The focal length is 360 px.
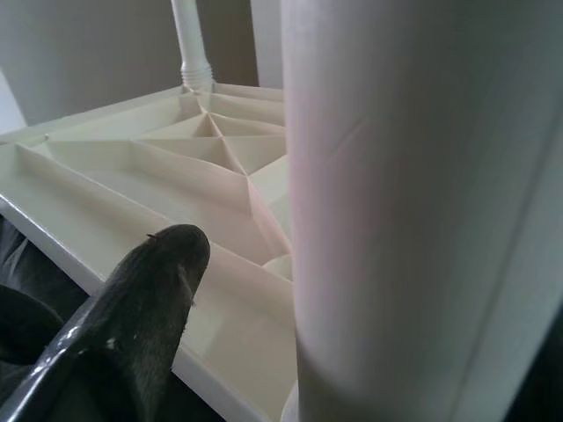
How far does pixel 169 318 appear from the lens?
7.2 cm

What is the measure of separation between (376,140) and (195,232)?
5.7 cm

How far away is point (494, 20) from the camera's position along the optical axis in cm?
4.3

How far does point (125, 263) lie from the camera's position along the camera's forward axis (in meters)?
0.074

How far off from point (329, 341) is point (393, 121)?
0.039 metres

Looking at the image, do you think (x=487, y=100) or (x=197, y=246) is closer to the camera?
(x=487, y=100)

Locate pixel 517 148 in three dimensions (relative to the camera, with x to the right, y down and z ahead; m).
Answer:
(0.032, -0.008, 0.049)

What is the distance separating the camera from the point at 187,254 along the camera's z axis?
0.084 metres

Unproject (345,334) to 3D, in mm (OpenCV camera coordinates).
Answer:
(11, 22, 61)

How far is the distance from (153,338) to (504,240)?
63 millimetres

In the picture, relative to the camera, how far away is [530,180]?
0.051 meters

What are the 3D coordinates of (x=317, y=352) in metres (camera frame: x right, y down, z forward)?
(0.007, 0.028, 0.067)

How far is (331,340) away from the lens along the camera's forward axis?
6.2cm

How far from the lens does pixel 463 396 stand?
0.198ft

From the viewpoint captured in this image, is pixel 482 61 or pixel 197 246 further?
pixel 197 246

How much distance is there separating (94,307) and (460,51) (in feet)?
0.229

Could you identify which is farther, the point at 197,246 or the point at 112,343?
the point at 197,246

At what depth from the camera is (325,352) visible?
6.5 centimetres

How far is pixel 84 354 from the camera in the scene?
0.185 ft
